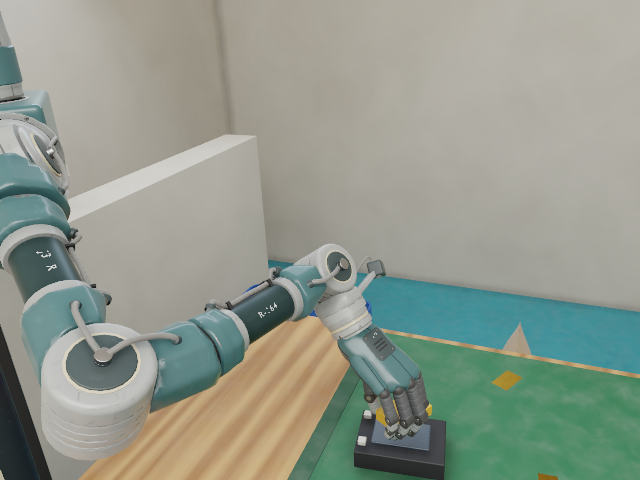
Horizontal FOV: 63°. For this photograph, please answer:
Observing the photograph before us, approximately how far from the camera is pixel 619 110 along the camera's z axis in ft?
7.18

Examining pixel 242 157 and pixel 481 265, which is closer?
pixel 242 157

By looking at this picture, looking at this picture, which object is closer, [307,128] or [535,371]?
[535,371]

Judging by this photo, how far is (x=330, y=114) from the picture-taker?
267.0cm

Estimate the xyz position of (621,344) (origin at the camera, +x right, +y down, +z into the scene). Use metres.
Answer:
(1.294, 0.449, 2.251)

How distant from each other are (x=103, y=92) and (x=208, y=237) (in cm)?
71.9

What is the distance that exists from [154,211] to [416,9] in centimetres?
149.8

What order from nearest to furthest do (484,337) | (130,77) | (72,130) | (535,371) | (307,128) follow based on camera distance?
(535,371)
(72,130)
(130,77)
(484,337)
(307,128)

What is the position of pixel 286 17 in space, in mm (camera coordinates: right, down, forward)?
(-164, -1087, 2561)

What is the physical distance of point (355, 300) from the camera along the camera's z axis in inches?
27.03

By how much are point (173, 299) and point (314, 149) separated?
1294 mm

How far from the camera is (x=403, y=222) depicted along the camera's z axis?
2.75 meters

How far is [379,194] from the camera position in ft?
8.99

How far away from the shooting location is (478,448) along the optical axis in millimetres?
799

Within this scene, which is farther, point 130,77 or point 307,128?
point 307,128

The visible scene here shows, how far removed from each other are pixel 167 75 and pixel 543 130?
5.599ft

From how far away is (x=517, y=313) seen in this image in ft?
8.23

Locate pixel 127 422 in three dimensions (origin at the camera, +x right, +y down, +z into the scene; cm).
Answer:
(-17.0, 16.1, 46.3)

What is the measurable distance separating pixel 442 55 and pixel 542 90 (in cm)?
46.0

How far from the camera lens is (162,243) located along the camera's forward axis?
5.566ft

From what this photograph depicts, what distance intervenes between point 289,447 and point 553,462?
0.39 meters

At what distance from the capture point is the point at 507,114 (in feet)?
7.74

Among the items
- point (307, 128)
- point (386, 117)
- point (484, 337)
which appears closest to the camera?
point (484, 337)
